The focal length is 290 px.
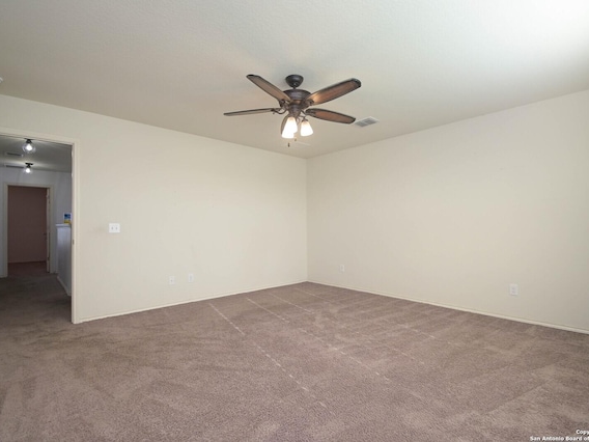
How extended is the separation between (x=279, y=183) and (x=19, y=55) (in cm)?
382

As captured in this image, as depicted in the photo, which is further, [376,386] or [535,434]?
[376,386]

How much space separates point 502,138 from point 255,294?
4028 mm

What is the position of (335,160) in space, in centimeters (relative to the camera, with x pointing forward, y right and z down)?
(545, 75, -112)

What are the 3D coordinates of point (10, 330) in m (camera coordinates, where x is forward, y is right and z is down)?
(3.08, -3.05, 1.18)

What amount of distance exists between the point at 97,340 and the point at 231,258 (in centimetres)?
222

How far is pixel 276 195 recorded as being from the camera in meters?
5.48

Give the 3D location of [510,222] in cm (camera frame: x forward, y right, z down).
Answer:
(353, 256, 2)

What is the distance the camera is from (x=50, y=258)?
23.0ft

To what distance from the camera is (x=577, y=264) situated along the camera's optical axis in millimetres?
3131

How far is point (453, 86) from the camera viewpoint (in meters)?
2.91

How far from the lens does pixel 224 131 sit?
4.21m

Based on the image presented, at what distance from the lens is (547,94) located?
3.16m

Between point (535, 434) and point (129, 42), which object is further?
point (129, 42)

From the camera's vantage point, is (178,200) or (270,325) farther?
(178,200)

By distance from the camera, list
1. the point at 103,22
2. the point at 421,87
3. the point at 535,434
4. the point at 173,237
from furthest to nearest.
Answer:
the point at 173,237 > the point at 421,87 > the point at 103,22 > the point at 535,434

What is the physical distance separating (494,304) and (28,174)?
9.43 m

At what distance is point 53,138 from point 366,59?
11.4 feet

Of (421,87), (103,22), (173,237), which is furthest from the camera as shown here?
(173,237)

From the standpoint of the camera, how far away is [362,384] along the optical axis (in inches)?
83.5

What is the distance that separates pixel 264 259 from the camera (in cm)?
525

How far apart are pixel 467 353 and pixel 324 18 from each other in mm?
2918

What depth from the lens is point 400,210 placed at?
179 inches
